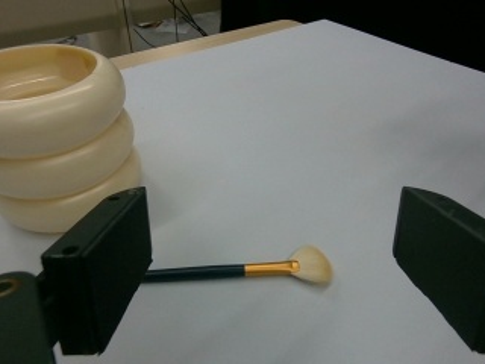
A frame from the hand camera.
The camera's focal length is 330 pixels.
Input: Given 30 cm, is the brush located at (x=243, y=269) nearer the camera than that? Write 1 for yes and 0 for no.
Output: 1
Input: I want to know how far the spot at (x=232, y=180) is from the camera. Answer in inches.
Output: About 11.1 in from the camera.
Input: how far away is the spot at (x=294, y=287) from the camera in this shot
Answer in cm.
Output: Depth: 20.9 cm.
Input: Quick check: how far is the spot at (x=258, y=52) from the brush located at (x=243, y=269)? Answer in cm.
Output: Estimated: 39.7 cm.
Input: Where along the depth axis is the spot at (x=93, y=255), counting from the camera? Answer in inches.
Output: Depth: 2.5 in.
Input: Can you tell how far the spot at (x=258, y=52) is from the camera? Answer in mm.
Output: I'd say 511 mm.
